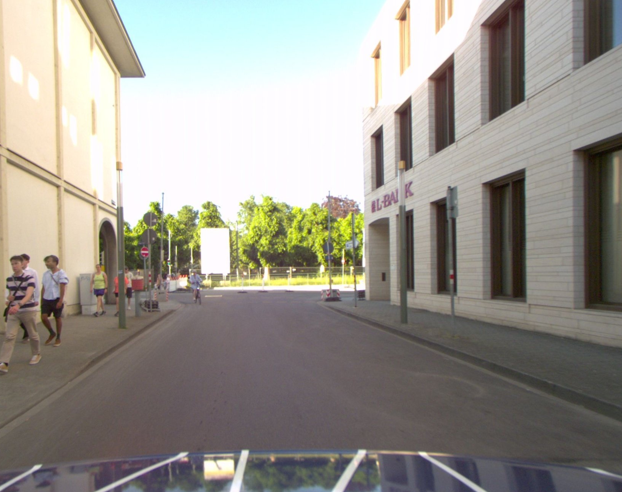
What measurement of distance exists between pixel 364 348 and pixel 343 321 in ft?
15.0

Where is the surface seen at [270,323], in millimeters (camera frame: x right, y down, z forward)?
(-1412, 2565, 11235)

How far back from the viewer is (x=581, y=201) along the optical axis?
7727 millimetres

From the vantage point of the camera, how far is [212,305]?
16.2 meters

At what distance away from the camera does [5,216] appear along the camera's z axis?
6.99 metres

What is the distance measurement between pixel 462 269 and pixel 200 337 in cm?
755

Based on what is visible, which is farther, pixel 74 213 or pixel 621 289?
pixel 74 213

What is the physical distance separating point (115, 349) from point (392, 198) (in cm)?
1190

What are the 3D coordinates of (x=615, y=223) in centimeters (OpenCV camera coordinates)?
(549, -35, 773)

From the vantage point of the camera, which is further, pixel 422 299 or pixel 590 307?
pixel 422 299

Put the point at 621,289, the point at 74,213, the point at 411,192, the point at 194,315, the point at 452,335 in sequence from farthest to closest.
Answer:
the point at 411,192
the point at 194,315
the point at 74,213
the point at 452,335
the point at 621,289

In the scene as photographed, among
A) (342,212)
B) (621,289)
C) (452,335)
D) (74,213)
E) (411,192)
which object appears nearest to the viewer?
(621,289)

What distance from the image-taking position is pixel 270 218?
137ft

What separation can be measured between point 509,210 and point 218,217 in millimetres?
35328

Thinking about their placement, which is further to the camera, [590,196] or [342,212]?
[342,212]

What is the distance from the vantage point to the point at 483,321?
32.3 feet

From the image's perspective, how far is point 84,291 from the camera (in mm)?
10332

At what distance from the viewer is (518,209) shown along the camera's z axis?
370 inches

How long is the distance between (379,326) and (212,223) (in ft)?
109

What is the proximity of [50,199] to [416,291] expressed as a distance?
1233cm

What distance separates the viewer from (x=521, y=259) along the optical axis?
9.32m

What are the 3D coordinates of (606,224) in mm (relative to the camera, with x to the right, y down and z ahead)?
(5360, -343, 7749)

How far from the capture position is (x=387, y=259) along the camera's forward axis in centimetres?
1761
